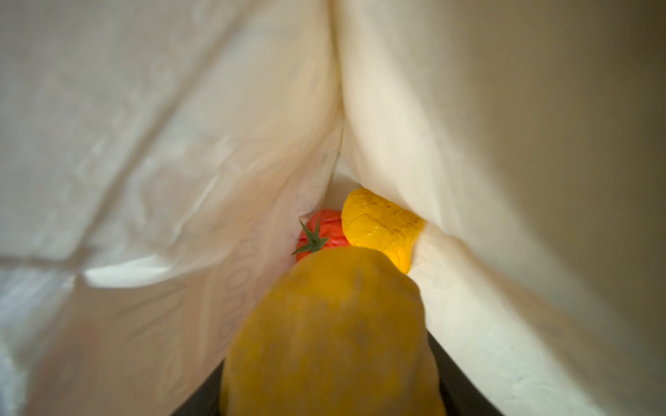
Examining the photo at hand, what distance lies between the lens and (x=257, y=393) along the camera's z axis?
6.1 cm

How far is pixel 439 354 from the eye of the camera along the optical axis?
0.238 ft

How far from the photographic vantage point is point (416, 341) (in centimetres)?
7.2

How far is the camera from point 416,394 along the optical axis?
64 millimetres

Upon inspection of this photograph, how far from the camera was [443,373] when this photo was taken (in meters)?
0.07

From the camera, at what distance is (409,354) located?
7.0 cm
